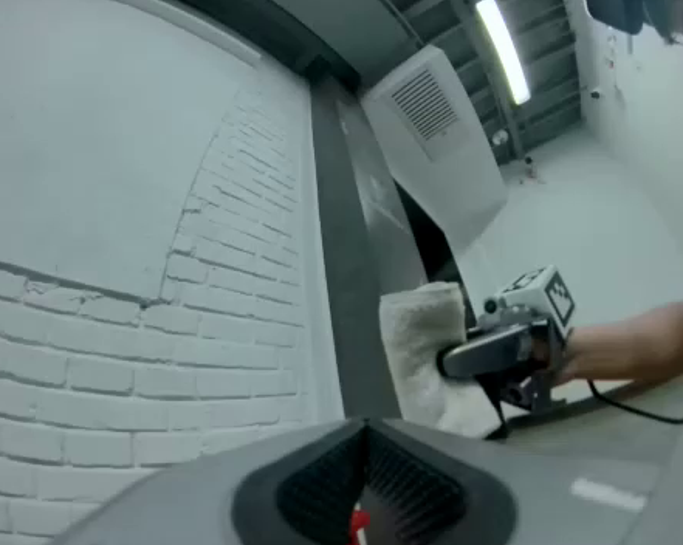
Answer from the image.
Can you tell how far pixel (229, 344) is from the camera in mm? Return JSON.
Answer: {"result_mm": 494}
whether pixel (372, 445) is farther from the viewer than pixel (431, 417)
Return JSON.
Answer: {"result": false}
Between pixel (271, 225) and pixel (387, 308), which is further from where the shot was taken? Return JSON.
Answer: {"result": "pixel (271, 225)"}
